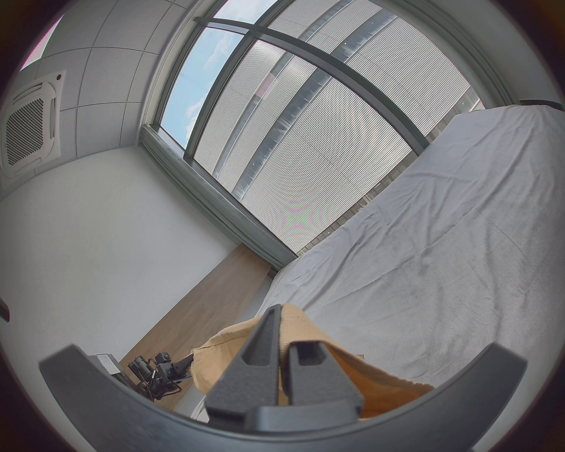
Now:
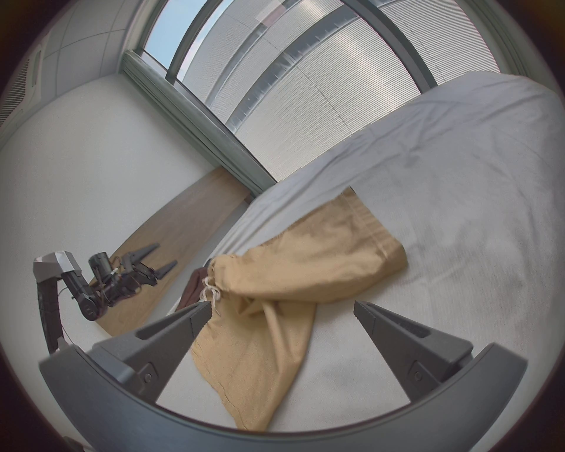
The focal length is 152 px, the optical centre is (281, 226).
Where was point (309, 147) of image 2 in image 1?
[323, 222]
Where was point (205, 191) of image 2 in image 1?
[231, 271]
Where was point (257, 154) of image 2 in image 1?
[276, 231]
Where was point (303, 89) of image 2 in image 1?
[311, 171]
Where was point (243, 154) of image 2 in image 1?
[263, 233]
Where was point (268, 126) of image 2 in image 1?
[284, 206]
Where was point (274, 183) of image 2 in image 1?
[294, 257]
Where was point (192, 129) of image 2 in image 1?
[213, 211]
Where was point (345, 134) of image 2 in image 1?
[354, 207]
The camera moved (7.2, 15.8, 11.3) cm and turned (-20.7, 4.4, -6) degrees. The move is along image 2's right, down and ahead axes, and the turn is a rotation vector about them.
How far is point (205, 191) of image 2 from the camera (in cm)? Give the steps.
Same point in image 1: (231, 271)
Lens distortion: too large to triangulate
Estimated depth ≈ 114.4 cm
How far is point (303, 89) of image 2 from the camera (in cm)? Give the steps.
Same point in image 1: (311, 171)
Lens distortion: too large to triangulate
Estimated depth ≈ 83.5 cm
